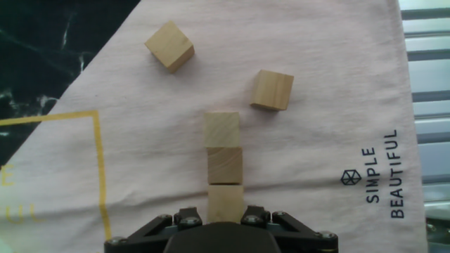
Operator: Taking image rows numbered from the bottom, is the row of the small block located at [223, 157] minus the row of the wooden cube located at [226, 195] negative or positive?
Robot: positive
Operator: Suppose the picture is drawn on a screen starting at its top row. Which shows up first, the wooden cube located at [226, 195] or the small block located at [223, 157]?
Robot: the small block
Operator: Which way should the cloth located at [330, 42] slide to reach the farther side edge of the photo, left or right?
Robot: left
